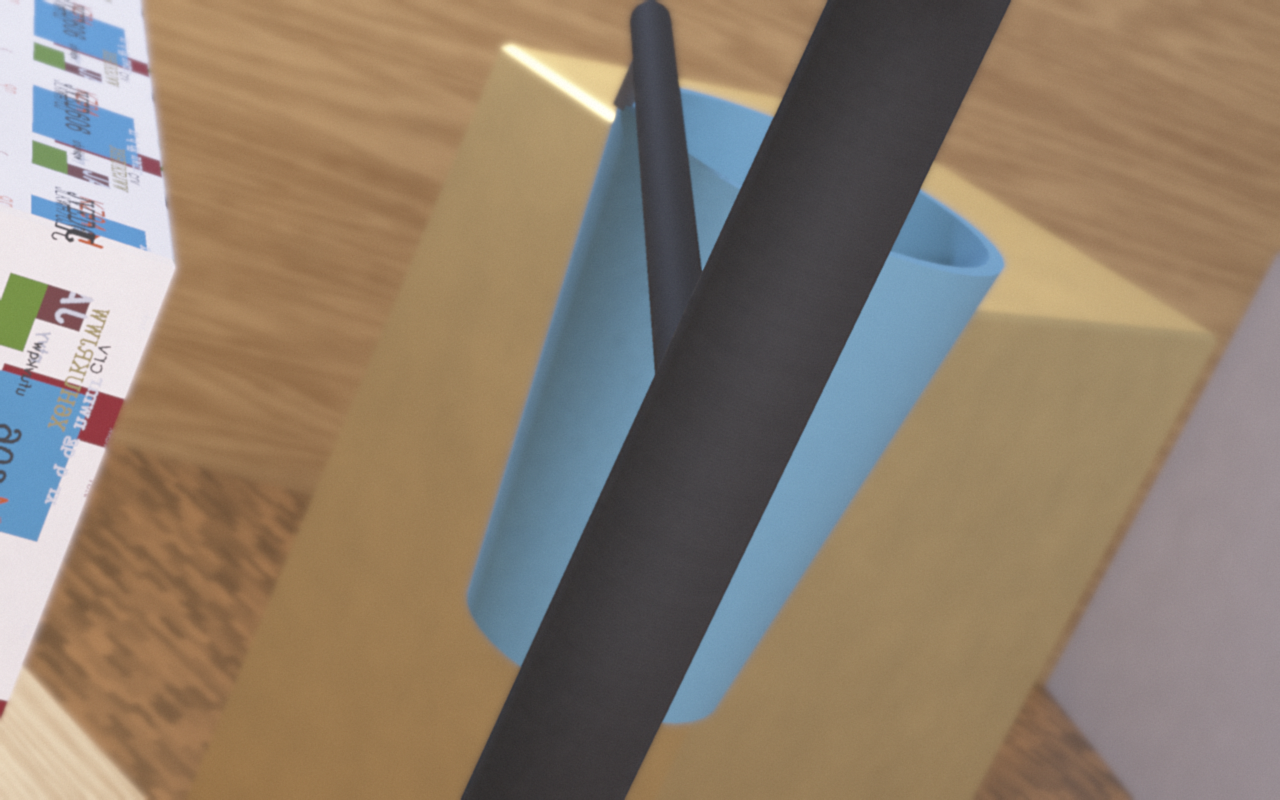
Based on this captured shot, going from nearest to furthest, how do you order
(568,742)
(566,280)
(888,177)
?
(888,177) < (568,742) < (566,280)

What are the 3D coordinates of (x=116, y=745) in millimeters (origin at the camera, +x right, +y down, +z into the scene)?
(-556, 367, 2657)

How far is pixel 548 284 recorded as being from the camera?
1.55m

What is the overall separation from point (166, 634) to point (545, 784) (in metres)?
2.70

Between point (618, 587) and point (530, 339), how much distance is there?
1.28m

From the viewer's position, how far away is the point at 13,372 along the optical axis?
1.199 ft

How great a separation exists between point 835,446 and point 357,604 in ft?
4.12

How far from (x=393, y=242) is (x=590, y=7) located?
16.01 inches

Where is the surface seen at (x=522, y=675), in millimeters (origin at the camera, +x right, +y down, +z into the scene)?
(-14, 32, 291)

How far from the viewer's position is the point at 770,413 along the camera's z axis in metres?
0.27

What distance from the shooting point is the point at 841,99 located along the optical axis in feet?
0.86

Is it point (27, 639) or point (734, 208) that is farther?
point (27, 639)

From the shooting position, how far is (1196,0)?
3.51 meters

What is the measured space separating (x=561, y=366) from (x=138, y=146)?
79 mm

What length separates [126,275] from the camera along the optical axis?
363mm

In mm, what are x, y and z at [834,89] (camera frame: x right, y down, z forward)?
(20, -33, 263)

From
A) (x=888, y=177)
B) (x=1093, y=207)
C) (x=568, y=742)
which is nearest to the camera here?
(x=888, y=177)

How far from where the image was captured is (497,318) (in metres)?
1.57

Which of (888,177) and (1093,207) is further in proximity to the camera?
(1093,207)

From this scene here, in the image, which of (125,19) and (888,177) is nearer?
(888,177)

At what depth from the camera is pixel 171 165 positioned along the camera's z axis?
319.9cm

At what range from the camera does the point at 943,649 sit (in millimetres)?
1636

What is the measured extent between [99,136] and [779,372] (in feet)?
0.56
